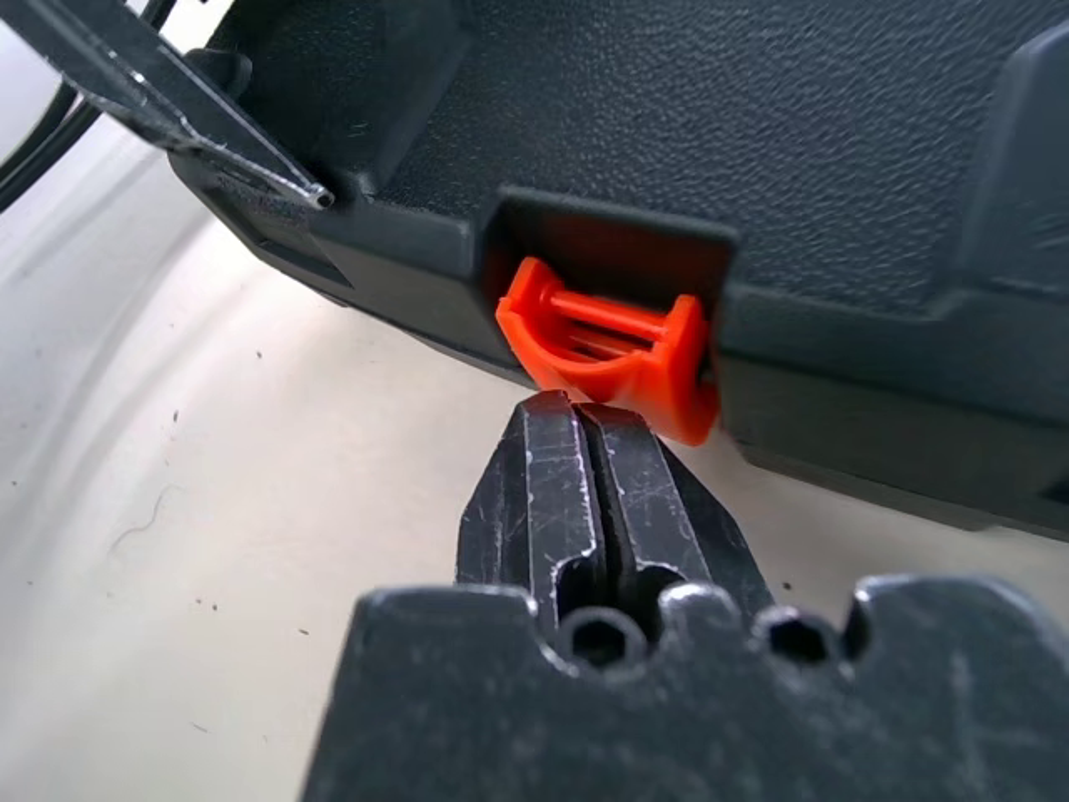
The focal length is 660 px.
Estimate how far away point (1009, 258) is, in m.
0.063
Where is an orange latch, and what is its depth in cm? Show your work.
Location: (610, 343)
Edges: (502, 297), (701, 374)
Size in the image = sqrt((701 - 502)^2 + (374 - 297)^2) = 213 px
Physical size: about 3.0 cm
Distance = focal length * physical size / size in the image = 660 * 3.0 / 213 = 9.3 cm
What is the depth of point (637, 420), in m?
0.086
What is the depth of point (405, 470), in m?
0.147
